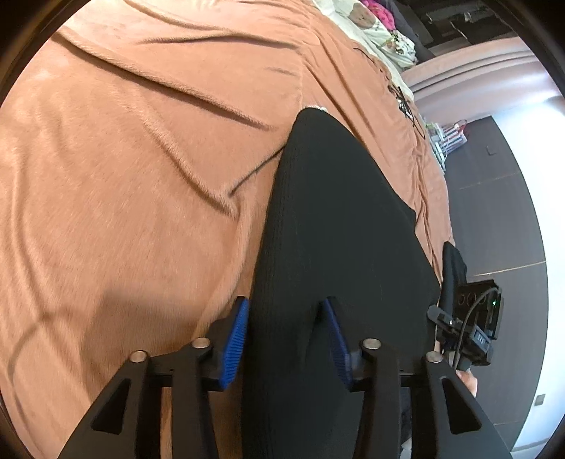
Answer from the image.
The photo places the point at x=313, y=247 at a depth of 13.1 cm.
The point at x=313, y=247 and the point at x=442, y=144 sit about 172.6 cm from each other.
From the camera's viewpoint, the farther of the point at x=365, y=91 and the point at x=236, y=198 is the point at x=365, y=91.
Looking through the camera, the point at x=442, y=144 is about 117.3 cm away.
